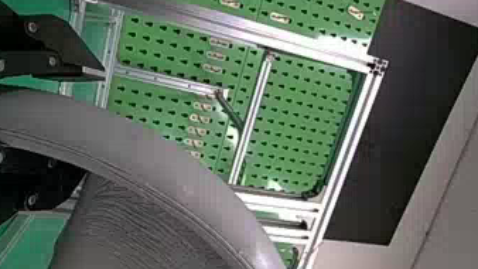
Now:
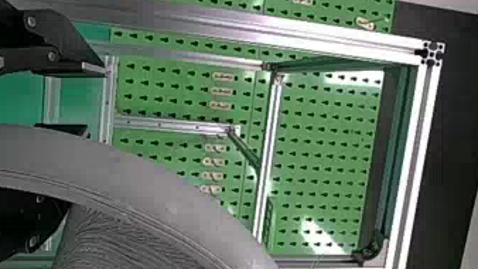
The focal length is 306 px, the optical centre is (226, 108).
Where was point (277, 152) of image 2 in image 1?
[258, 118]
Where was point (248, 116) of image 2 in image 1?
[236, 82]
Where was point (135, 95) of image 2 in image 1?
[135, 48]
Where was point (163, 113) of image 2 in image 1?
[159, 69]
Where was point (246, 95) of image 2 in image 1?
[237, 63]
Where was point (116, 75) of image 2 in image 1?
[120, 27]
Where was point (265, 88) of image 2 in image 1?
[255, 60]
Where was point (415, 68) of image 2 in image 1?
[365, 75]
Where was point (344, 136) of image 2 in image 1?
[318, 112]
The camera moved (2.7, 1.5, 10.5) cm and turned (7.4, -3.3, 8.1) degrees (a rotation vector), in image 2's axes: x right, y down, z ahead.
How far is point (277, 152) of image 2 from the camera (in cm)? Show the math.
In image 1: (258, 118)
Lens distortion: small
Without the rotation = (258, 118) rotated by (-7.4, 3.3, -8.1) degrees = (280, 152)
Shift in x = 280 - 277 = 3 px, too small to triangulate
Depth by eye ≈ 111.9 cm
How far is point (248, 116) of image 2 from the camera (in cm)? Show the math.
In image 1: (236, 82)
Lens distortion: small
Without the rotation = (236, 82) rotated by (-7.4, 3.3, -8.1) degrees = (253, 119)
Shift in x = 253 - 248 = 5 px, too small to triangulate
Depth by eye ≈ 108.4 cm
